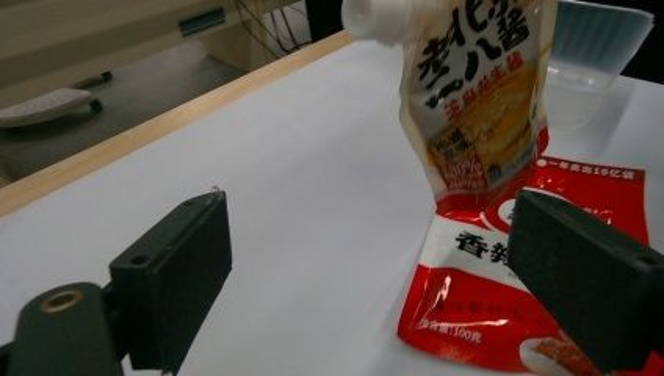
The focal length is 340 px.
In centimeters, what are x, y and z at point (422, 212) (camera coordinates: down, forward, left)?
(2.3, 30.7, -8.2)

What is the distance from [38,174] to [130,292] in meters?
0.459

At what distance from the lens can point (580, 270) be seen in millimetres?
72

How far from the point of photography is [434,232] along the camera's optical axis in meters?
0.287

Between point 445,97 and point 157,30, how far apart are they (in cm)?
142.0

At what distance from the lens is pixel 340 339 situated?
0.230 meters

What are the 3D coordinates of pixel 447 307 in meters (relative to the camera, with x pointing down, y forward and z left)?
(0.080, 0.224, -0.077)

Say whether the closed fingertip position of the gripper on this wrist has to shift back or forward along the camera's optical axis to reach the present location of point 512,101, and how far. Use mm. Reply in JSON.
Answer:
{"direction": "forward", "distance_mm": 49}

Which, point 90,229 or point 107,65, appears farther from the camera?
point 107,65

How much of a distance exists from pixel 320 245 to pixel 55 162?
1.532 metres

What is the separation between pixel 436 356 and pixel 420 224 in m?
0.110

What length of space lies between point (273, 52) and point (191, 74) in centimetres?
50.0

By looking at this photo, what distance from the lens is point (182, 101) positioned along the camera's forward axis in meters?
1.640

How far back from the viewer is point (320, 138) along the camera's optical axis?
0.392 m

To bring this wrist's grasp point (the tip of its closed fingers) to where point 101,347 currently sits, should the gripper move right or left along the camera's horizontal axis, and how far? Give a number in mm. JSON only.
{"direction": "left", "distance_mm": 44}

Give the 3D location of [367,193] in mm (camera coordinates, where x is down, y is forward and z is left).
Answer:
(6, 326, -35)

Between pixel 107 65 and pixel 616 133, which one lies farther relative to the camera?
pixel 107 65

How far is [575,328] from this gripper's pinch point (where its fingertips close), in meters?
0.063

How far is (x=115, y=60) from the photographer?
1.216 metres

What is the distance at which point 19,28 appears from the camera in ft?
3.267

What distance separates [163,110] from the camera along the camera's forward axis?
1.586 m

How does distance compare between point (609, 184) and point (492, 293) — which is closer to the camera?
point (492, 293)

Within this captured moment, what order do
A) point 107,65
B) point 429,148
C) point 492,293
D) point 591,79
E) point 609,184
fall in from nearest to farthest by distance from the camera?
1. point 429,148
2. point 492,293
3. point 609,184
4. point 591,79
5. point 107,65

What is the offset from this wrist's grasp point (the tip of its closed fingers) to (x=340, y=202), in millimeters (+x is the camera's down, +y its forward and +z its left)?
(8, 206, 2)

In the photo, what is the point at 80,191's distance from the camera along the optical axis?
348 mm

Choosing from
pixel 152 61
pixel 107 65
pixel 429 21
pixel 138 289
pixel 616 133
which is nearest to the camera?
pixel 138 289

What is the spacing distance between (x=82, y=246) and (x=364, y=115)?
0.323 meters
